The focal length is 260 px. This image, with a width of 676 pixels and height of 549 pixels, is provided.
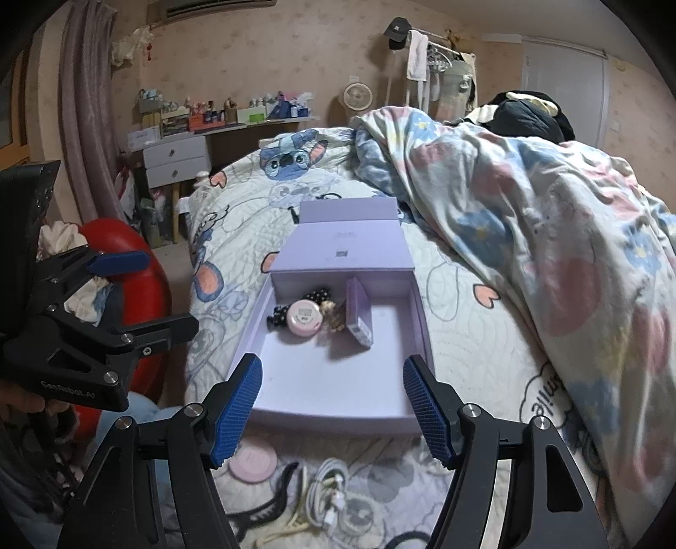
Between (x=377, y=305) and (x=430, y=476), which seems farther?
(x=377, y=305)

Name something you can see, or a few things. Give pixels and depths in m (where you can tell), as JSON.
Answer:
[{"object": "pink round case", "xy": [303, 318], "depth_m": 0.354}, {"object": "open lilac box", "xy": [304, 397], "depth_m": 0.291}, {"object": "crumpled floral duvet", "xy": [528, 220], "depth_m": 0.352}, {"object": "lilac divider card", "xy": [359, 315], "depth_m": 0.324}, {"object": "black polka-dot hair tie", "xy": [279, 315]}, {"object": "coiled white cable", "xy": [332, 494]}]

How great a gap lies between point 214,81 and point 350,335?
1959 millimetres

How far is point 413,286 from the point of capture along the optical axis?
0.369 meters

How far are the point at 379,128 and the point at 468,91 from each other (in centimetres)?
120.3

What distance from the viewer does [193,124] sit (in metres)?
1.314

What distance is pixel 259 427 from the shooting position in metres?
0.263

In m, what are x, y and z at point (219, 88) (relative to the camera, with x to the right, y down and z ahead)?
(-0.801, -1.407, 1.296)

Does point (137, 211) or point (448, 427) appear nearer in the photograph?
point (448, 427)

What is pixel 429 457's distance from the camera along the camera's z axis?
0.766ft

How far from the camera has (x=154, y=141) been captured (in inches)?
43.39

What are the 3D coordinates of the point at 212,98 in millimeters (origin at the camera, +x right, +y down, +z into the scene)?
(-850, -1341, 1323)

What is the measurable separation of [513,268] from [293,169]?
707 mm

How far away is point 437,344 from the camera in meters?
0.332

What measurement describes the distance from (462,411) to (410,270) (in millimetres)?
313

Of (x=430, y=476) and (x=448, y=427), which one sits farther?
(x=430, y=476)

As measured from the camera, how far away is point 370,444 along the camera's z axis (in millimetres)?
245

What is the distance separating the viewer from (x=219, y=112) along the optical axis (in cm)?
135.8
